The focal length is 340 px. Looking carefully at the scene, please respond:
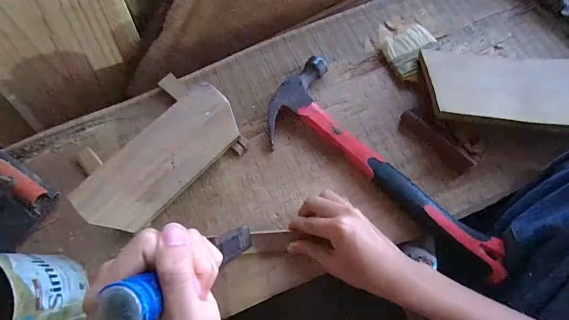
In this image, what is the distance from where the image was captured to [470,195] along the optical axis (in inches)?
16.22

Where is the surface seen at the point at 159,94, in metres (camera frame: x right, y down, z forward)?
(-0.165, -0.086, 0.449)

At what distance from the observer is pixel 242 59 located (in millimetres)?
468

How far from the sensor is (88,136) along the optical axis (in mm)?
439

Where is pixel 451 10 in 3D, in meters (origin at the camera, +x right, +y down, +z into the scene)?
(0.238, -0.213, 0.486)

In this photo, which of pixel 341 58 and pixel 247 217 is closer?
pixel 247 217

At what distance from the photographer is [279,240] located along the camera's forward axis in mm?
384

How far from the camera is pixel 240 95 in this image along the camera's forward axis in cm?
45.1

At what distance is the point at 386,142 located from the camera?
0.434 metres

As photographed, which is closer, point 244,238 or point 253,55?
point 244,238

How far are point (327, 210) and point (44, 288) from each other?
0.910 ft

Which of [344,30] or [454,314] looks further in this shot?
[344,30]

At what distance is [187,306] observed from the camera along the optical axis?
18.1 cm

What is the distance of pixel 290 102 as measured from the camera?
425 mm

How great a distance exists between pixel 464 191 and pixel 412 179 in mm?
62

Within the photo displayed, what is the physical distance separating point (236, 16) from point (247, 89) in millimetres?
126

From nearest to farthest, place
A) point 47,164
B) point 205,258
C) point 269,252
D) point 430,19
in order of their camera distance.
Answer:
point 205,258, point 269,252, point 47,164, point 430,19

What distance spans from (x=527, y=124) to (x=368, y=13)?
253mm

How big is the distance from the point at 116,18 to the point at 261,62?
0.677ft

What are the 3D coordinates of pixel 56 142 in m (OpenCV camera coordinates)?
(-0.296, -0.023, 0.443)

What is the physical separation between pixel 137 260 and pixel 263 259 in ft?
0.715

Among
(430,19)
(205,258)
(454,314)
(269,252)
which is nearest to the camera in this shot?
(205,258)

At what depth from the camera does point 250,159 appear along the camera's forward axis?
429 millimetres
